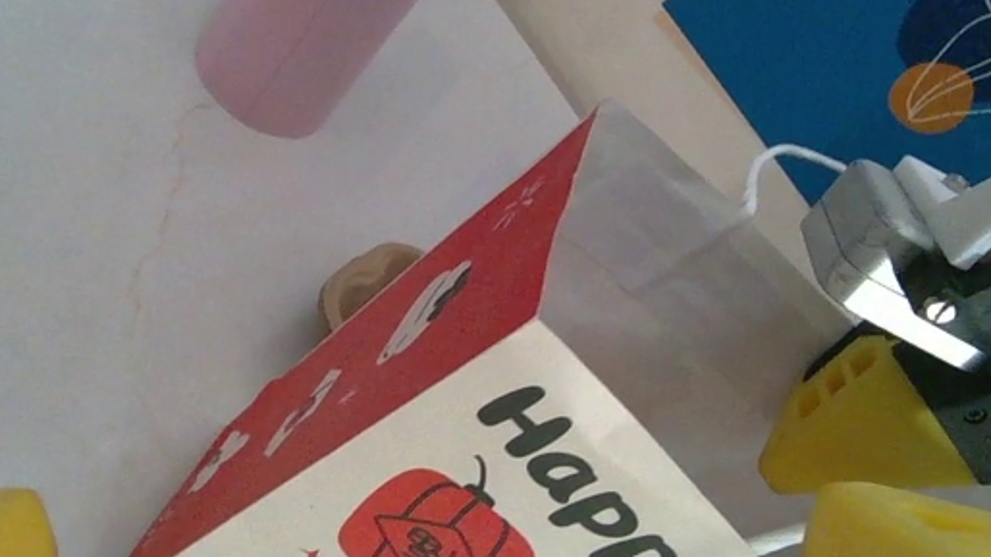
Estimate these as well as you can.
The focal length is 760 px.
To line the gripper up with the bag at 569,532 in its own frame, it must move 62 mm down.
To be in line with the bag at 569,532, the fingertips should slide 33 mm to the right.
Along where the gripper points, the separation between its tips and the bag at 569,532 is 57 mm.
